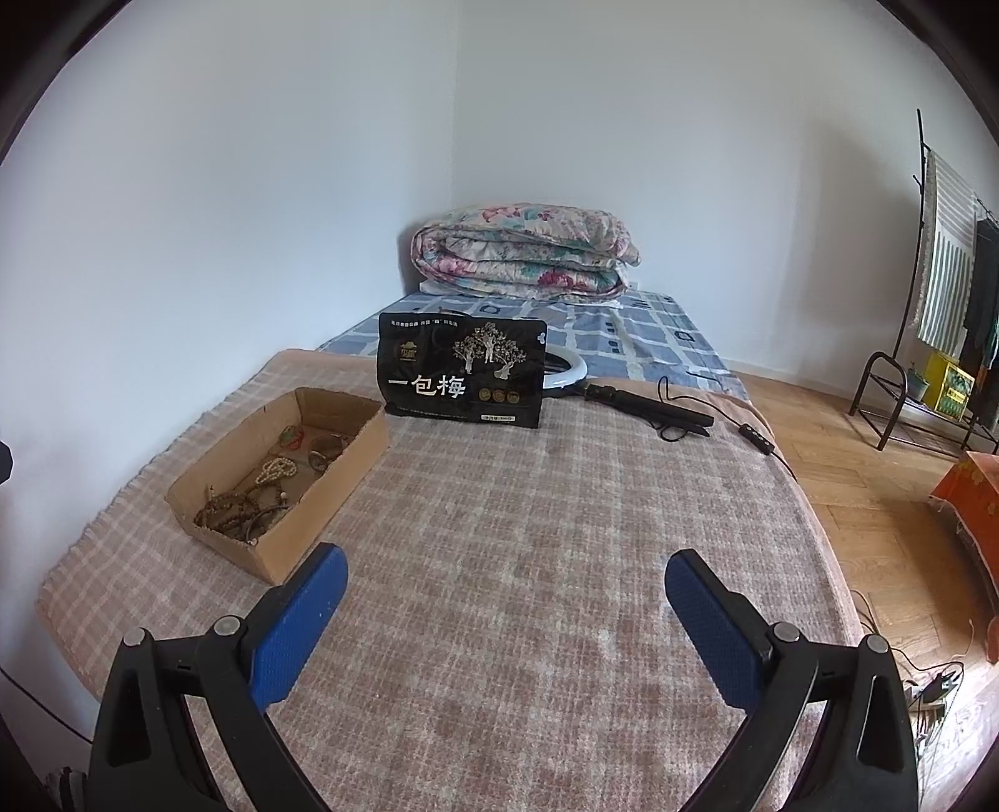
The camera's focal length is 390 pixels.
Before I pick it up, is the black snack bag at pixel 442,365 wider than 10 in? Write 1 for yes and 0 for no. 0
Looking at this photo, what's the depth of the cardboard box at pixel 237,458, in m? Maybe 0.404 m.
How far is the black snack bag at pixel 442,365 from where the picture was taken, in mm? It's about 520 mm away.
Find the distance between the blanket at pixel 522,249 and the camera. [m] The camera is 1.141 m from the blanket at pixel 522,249.
